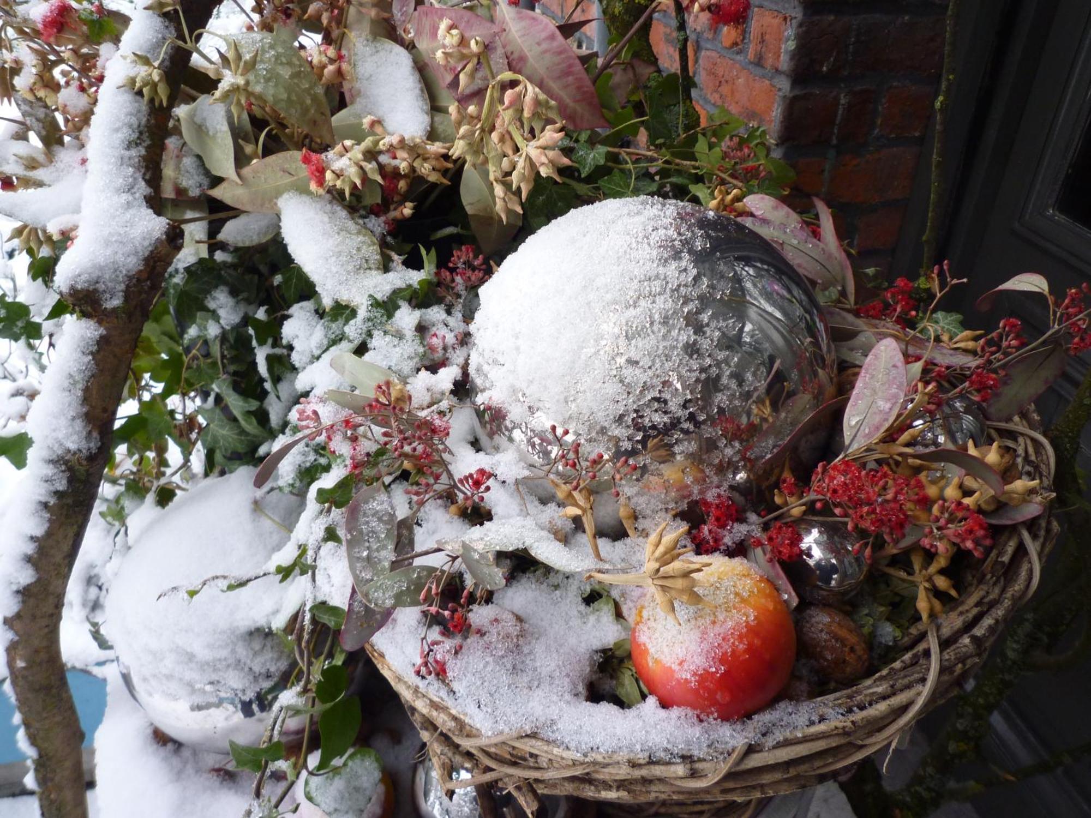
Input: How wide is the red apple, for grasping purposes? Tell me briefly.
Output: The estimated width of the red apple is 0.079 metres.
Input: the pink-tinged eucalyptus leaf near (875, 395), width
Tell me briefly.
Output: Edge to edge, the pink-tinged eucalyptus leaf near (875, 395) spans 0.026 metres.
Input: What's the span of the snow-covered glass ball near (650, 341) along its longest direction? Tell me briefly.
Output: The maximum extent of the snow-covered glass ball near (650, 341) is roughly 0.192 metres.
